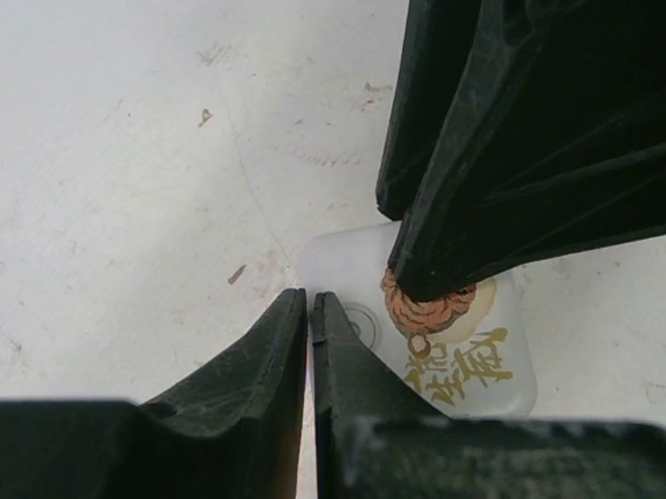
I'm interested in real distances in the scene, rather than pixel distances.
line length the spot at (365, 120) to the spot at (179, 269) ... 12.8 cm.
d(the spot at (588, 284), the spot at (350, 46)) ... 17.9 cm.
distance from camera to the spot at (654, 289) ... 28.4 cm.
